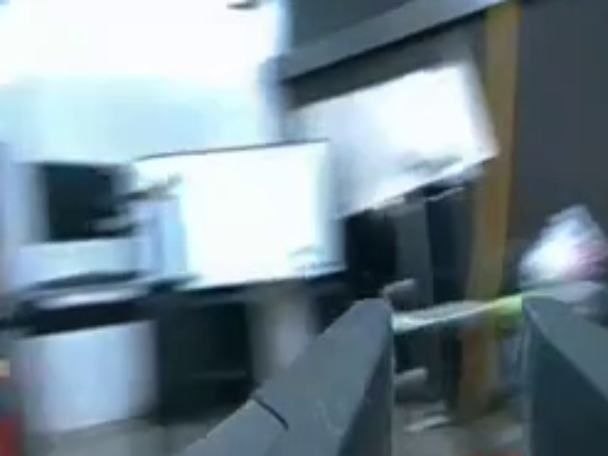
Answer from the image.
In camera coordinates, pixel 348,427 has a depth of 0.069 m.
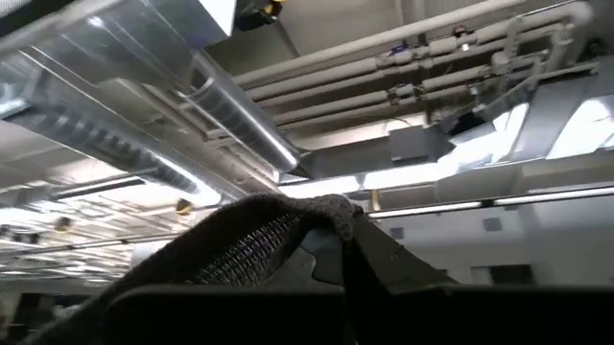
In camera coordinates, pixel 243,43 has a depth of 2.362 m.
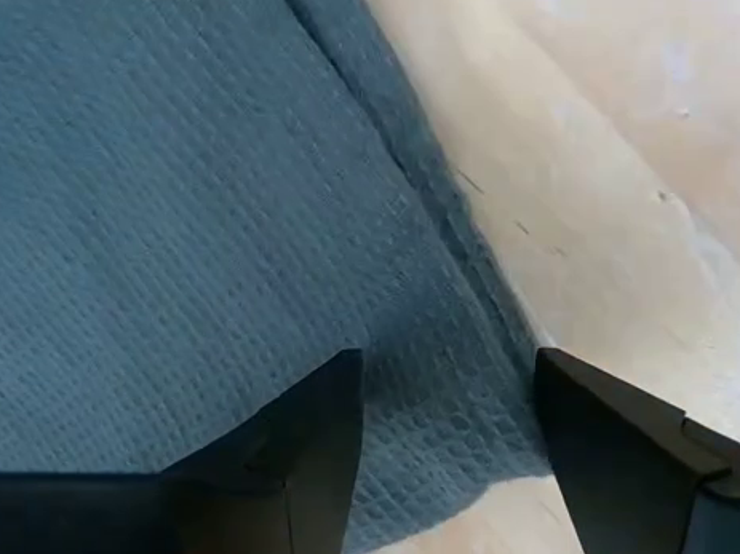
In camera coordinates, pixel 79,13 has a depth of 0.116 m.
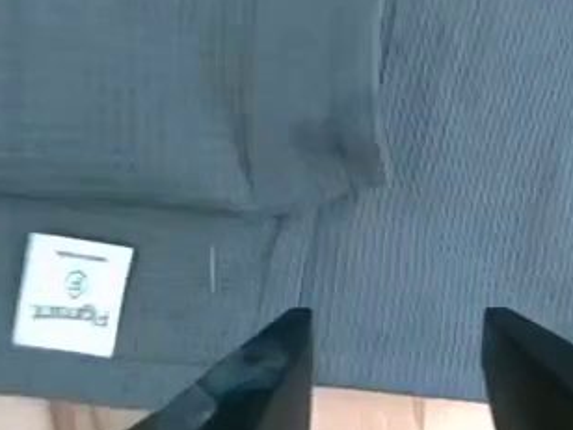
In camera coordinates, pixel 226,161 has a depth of 0.190 m.
